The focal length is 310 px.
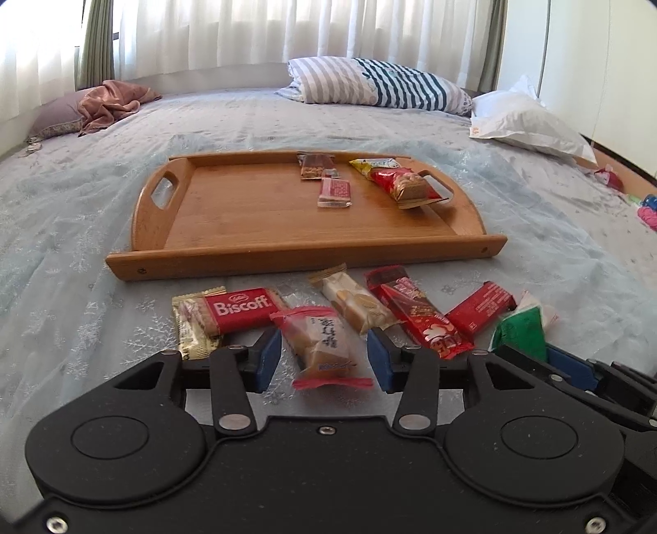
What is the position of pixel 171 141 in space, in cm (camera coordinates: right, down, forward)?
(-25.0, -18.7, 41.9)

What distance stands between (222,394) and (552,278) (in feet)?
1.078

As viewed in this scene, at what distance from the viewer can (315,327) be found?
0.153 m

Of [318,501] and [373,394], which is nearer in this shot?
[318,501]

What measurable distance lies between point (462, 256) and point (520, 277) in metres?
0.067

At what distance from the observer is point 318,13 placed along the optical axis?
1.222m

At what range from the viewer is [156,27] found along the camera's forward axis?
41.90 inches

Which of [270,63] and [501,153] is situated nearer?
[501,153]

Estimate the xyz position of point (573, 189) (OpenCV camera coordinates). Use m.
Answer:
(0.644, -0.183, 0.601)

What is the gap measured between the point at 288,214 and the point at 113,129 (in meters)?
0.774

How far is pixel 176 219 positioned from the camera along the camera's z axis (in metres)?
0.282

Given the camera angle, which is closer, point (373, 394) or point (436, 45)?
point (373, 394)

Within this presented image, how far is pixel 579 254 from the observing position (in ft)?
1.043

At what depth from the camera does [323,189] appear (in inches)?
13.56

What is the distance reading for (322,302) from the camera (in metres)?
0.219

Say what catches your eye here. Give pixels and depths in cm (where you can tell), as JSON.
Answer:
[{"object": "clear cake packet", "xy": [325, 345]}, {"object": "wooden tray", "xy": [296, 257], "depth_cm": 23.5}, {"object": "pale blue bedspread", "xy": [82, 247], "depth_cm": 22.3}, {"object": "gold wrapper", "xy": [193, 333], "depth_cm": 16.8}, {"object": "red Biscoff packet", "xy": [240, 308], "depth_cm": 18.7}]

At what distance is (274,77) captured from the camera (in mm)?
1410

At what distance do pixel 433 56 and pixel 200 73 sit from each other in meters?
1.317
